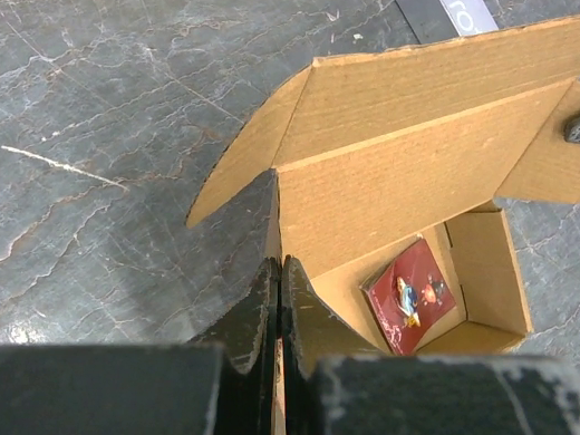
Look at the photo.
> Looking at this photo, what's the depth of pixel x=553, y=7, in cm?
Estimated at 44.1 cm.
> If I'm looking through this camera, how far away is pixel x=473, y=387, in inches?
Roughly 1.3 in.
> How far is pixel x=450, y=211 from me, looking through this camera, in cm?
The camera is 25.6 cm from pixel x=450, y=211.
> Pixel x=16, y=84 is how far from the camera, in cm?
It's about 24.4 cm away.
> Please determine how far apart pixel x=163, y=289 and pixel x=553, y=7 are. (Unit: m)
My estimate is 0.466 m.
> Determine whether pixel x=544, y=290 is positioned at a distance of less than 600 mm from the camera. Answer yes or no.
Yes
